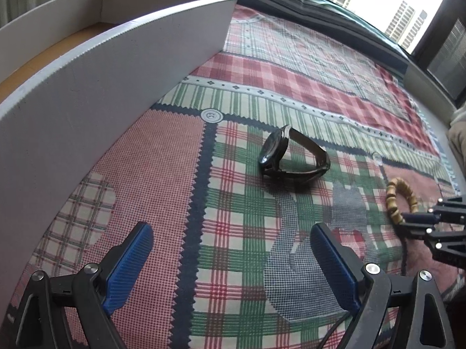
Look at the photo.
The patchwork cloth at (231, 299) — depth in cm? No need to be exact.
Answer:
12 cm
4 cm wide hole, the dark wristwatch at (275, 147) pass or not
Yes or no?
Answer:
No
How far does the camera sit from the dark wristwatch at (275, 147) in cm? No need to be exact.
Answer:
18 cm
